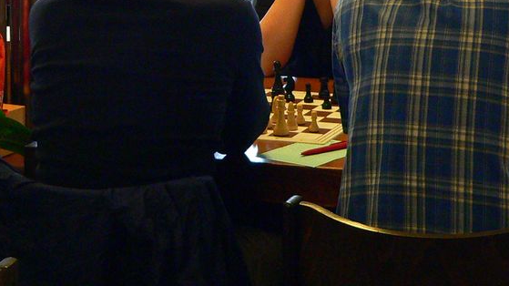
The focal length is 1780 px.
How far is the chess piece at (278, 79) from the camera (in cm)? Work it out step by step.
Edges: (277, 61), (277, 95)
Physical size ≈ 8.3 cm
Apparent size = 95 - 61 = 34 px
Depth = focal length × physical size / apparent size = 1780 × 8.3 / 34 = 434.5 cm
